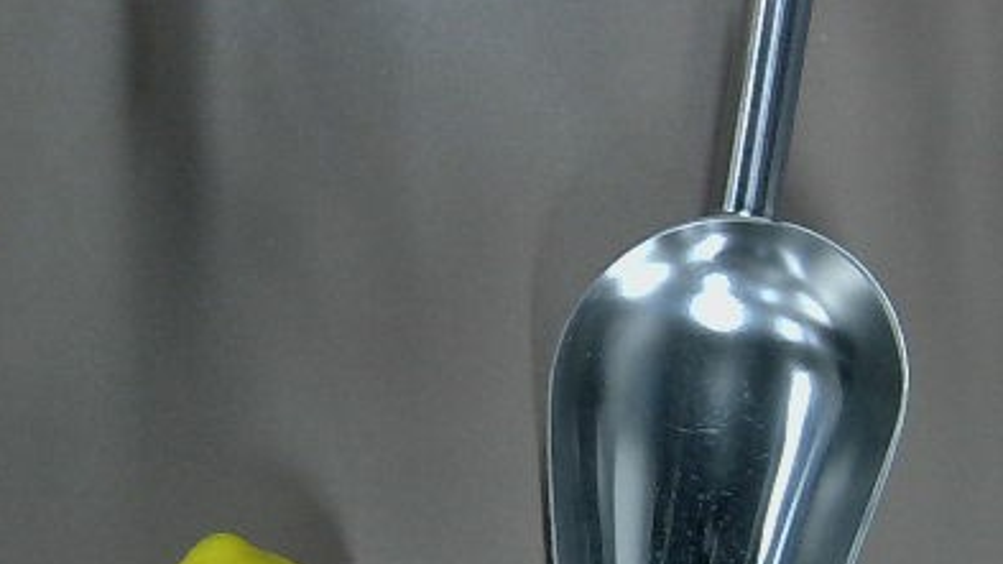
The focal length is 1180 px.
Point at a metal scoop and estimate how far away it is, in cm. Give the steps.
Position in the image: (726, 386)
Opposite edges: (626, 254), (905, 352)
Apparent size = √((905 − 626)² + (352 − 254)²) = 296 px
Actual size ≈ 8.0 cm
Depth = focal length × actual size / apparent size = 1180 × 8.0 / 296 = 31.9 cm
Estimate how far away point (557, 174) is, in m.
0.36
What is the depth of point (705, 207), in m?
0.36
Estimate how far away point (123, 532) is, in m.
0.36
